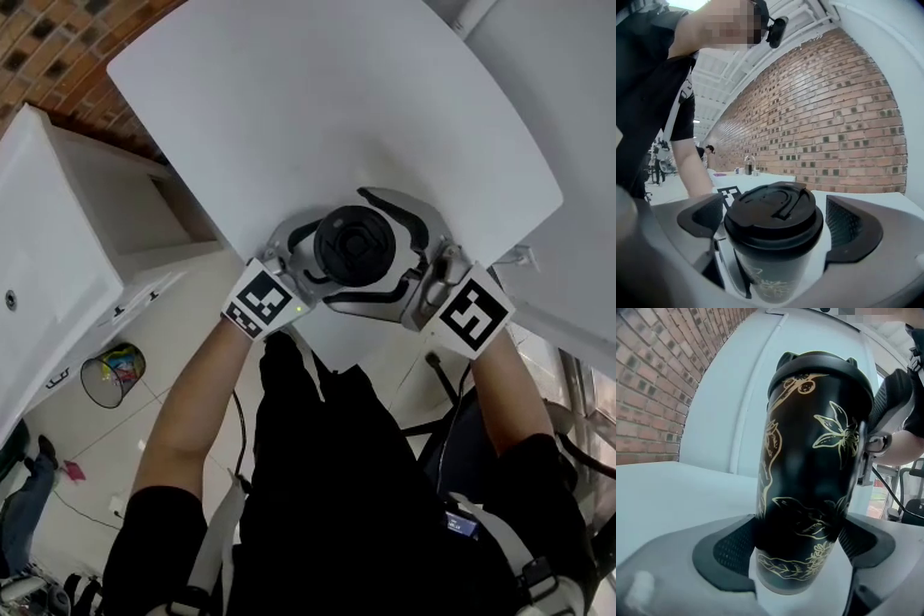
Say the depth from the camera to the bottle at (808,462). 0.064 m.
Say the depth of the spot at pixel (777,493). 0.075 m.
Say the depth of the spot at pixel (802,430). 0.064 m.
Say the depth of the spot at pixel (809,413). 0.062 m.
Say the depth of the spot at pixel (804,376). 0.061 m.
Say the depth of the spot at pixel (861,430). 0.060 m.
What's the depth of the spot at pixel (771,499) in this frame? Close to 0.078 m.
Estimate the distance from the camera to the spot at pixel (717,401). I'd say 0.583 m.
